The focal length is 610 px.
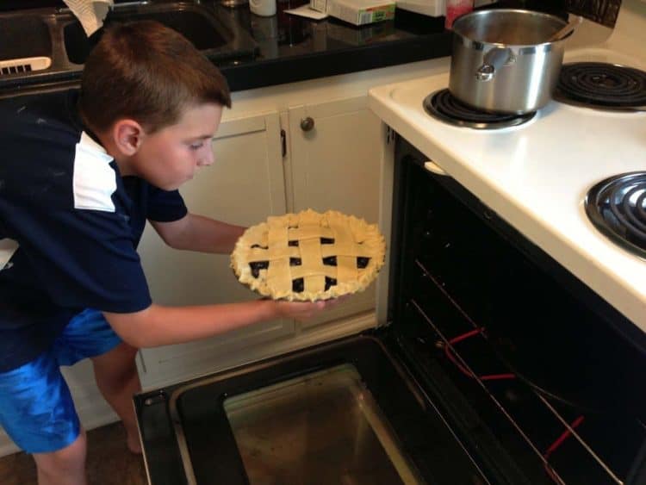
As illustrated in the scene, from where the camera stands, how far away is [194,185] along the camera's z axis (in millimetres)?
1326

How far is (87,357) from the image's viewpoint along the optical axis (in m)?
1.30

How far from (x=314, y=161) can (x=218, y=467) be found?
73 centimetres

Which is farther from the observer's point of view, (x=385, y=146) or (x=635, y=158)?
(x=385, y=146)

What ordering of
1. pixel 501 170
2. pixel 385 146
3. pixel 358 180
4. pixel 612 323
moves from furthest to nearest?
pixel 358 180 > pixel 385 146 > pixel 501 170 > pixel 612 323

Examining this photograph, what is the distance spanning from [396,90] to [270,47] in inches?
16.1

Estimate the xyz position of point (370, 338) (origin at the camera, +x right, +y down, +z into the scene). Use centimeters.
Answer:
(9, 18, 113)

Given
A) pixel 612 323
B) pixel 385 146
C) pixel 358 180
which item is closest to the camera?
pixel 612 323

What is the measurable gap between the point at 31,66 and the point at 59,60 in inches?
10.6

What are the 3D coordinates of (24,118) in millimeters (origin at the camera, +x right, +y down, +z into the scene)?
(-397, -165, 813)

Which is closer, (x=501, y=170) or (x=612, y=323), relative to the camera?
(x=612, y=323)

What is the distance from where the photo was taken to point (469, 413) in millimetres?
984

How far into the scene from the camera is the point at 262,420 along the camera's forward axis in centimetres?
109

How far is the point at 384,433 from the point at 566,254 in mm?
486

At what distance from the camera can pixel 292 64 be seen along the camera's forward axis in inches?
48.3

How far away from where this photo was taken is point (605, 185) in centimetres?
73

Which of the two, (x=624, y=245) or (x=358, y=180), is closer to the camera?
(x=624, y=245)

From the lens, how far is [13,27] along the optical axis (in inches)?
58.1

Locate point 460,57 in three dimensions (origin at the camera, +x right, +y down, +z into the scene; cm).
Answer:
(19, -26, 86)

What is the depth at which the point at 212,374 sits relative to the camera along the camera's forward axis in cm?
109

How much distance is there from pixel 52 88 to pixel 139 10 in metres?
0.51

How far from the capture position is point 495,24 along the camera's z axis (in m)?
0.95

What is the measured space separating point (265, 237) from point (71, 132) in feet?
1.10
